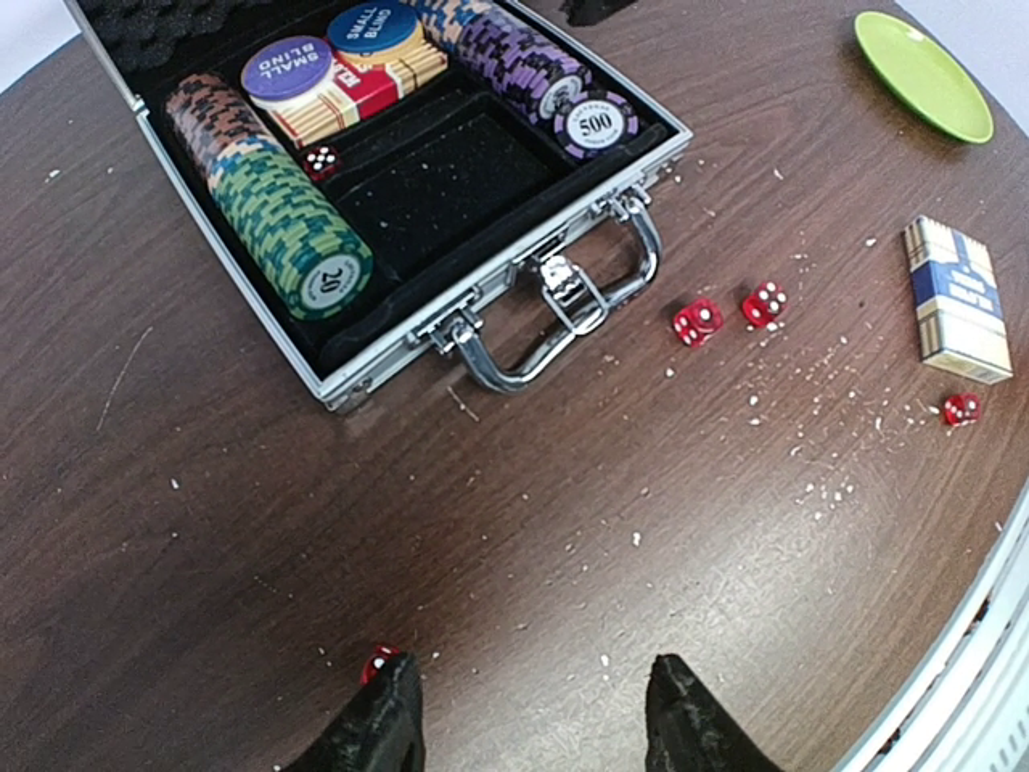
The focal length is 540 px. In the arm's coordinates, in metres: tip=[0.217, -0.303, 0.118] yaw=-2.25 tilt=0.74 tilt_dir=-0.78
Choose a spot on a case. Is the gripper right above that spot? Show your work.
Case: pixel (479, 200)
Where the gripper would land: (504, 626)
Offset right in the image ≈ -0.016 m
Offset up in the image ≈ 0.184 m
Image right, in the arm's axes = (cos(yaw), sin(yaw)) = (cos(-2.25), sin(-2.25)) = (-0.628, -0.778)
Image up, in the arm's axes = (-sin(yaw), cos(yaw)) = (0.778, -0.628)
Move = offset right · image right + offset up · image up = -0.016 · (-0.628, -0.778) + 0.184 · (0.778, -0.628) = (0.153, -0.103) m
Target = tip + move = (0.217, -0.303) + (0.153, -0.103) = (0.370, -0.406) m
Distance to move = √(0.153² + (-0.103)²) = 0.184 m
Lined up (within 0.02 m)? 0.184 ≥ 0.02, so no
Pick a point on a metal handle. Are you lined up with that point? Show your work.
Metal handle: pixel (584, 306)
Where the gripper would land: (504, 626)
Offset right in the image ≈ 0.029 m
Offset up in the image ≈ 0.126 m
Image right, in the arm's axes = (cos(yaw), sin(yaw)) = (cos(-2.25), sin(-2.25)) = (-0.628, -0.778)
Image up, in the arm's axes = (-sin(yaw), cos(yaw)) = (0.778, -0.628)
Move = offset right · image right + offset up · image up = 0.029 · (-0.628, -0.778) + 0.126 · (0.778, -0.628) = (0.080, -0.102) m
Target = tip + move = (0.217, -0.303) + (0.080, -0.102) = (0.297, -0.405) m
Distance to move = √(0.080² + (-0.102)²) = 0.130 m
Lined up (within 0.02 m)? 0.130 ≥ 0.02, so no
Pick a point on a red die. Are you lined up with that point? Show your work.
Red die: pixel (698, 320)
Where the gripper would land: (504, 626)
Offset right in the image ≈ 0.079 m
Offset up in the image ≈ 0.125 m
Image right, in the arm's axes = (cos(yaw), sin(yaw)) = (cos(-2.25), sin(-2.25)) = (-0.628, -0.778)
Image up, in the arm's axes = (-sin(yaw), cos(yaw)) = (0.778, -0.628)
Move = offset right · image right + offset up · image up = 0.079 · (-0.628, -0.778) + 0.125 · (0.778, -0.628) = (0.048, -0.140) m
Target = tip + move = (0.217, -0.303) + (0.048, -0.140) = (0.265, -0.443) m
Distance to move = √(0.048² + (-0.140)²) = 0.148 m
Lined up (within 0.02 m)? 0.148 ≥ 0.02, so no
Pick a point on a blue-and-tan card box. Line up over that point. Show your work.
Blue-and-tan card box: pixel (962, 333)
Where the gripper would land: (504, 626)
Offset right in the image ≈ 0.246 m
Offset up in the image ≈ 0.132 m
Image right, in the arm's axes = (cos(yaw), sin(yaw)) = (cos(-2.25), sin(-2.25)) = (-0.628, -0.778)
Image up, in the arm's axes = (-sin(yaw), cos(yaw)) = (0.778, -0.628)
Move = offset right · image right + offset up · image up = 0.246 · (-0.628, -0.778) + 0.132 · (0.778, -0.628) = (-0.052, -0.274) m
Target = tip + move = (0.217, -0.303) + (-0.052, -0.274) = (0.165, -0.577) m
Distance to move = √((-0.052)² + (-0.274)²) = 0.279 m
Lined up to begin with (within 0.02 m)? 0.279 ≥ 0.02, so no
